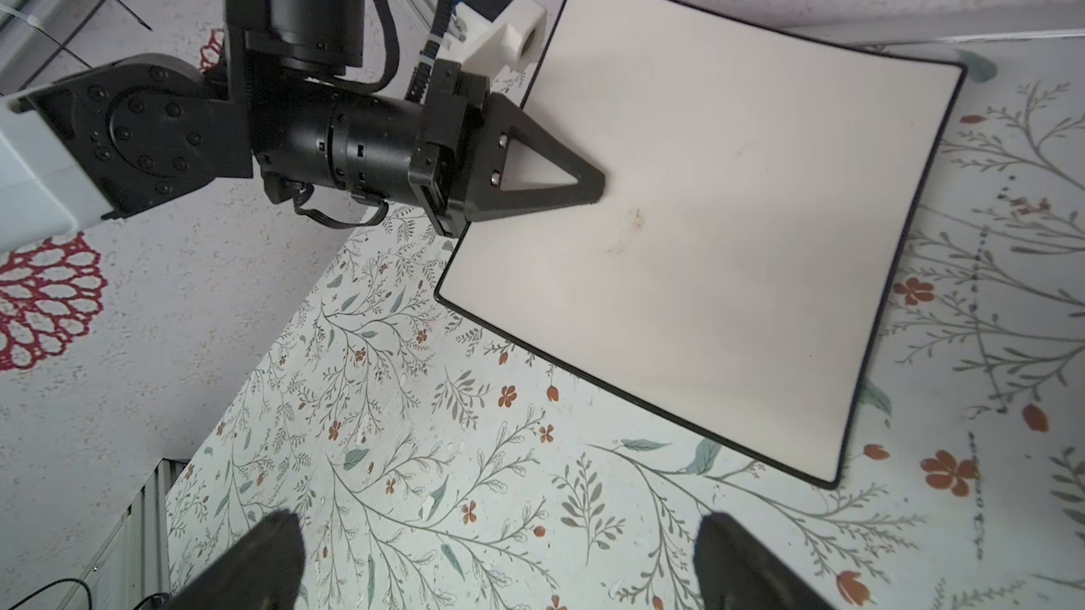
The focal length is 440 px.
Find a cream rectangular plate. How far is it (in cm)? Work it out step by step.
Location: (701, 291)
Edge pixels: (632, 401), (748, 24)
Size in the image = √((748 - 632)² + (401 - 24)²) = 394 px
Real size ≈ 21.5 cm
Depth = focal length · real size / size in the image = 440 · 21.5 / 394 = 24.0 cm
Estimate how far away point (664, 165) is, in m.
0.25
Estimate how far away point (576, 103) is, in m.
0.26
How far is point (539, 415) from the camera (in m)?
0.31
